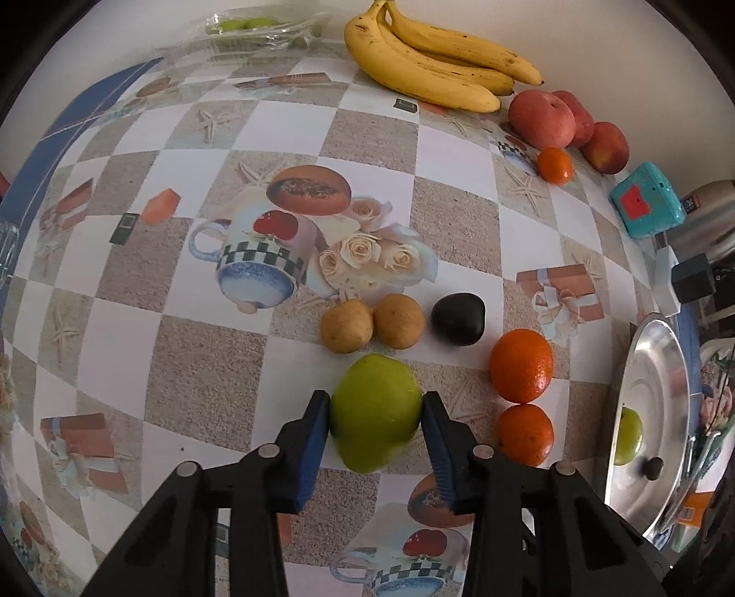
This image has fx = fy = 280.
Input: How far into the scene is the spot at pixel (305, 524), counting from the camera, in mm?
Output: 114 millimeters
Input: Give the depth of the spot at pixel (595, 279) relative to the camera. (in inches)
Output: 7.5 inches
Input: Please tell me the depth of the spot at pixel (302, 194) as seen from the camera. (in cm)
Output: 15.5 centimeters
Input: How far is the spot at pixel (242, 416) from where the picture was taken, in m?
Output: 0.123 meters
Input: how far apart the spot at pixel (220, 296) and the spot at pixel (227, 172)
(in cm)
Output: 8.8 centimeters
